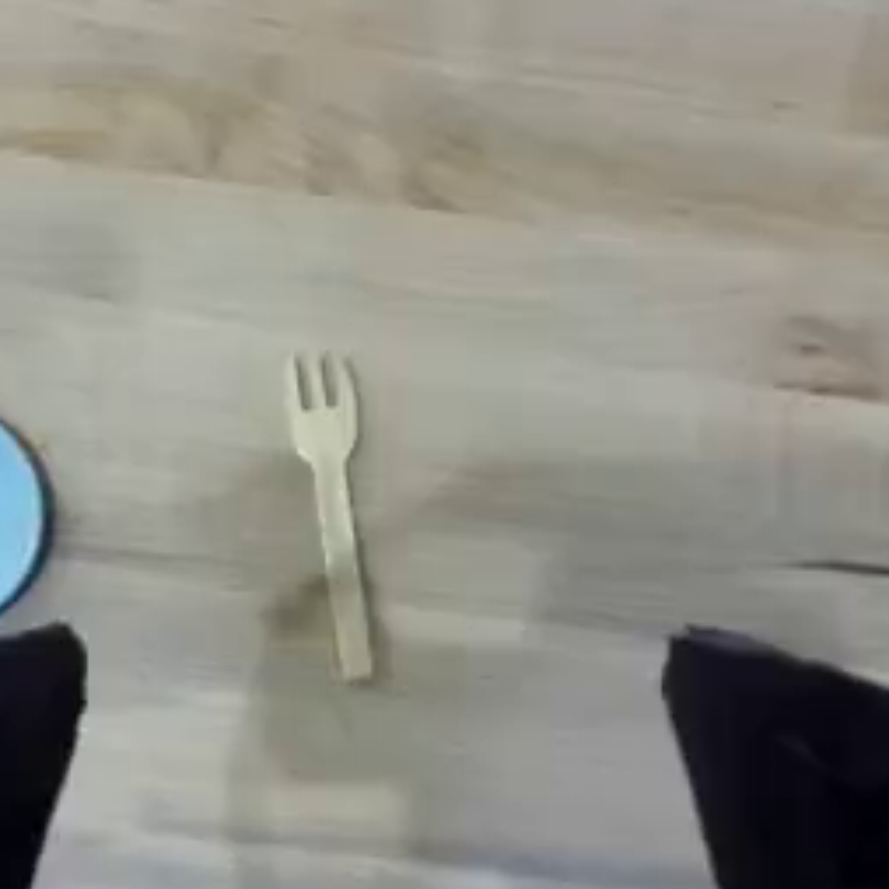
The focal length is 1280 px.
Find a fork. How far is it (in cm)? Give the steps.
Location: (320, 379)
Endpoints: (320, 357), (337, 661)
Span in the image = sqrt((337 - 320)^2 + (661 - 357)^2) = 304 px
True span: about 10.5 cm
Depth = focal length * true span / span in the image = 1280 * 10.5 / 304 = 44.2 cm
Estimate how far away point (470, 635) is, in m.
0.44
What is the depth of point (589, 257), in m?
0.44
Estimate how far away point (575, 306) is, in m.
0.44
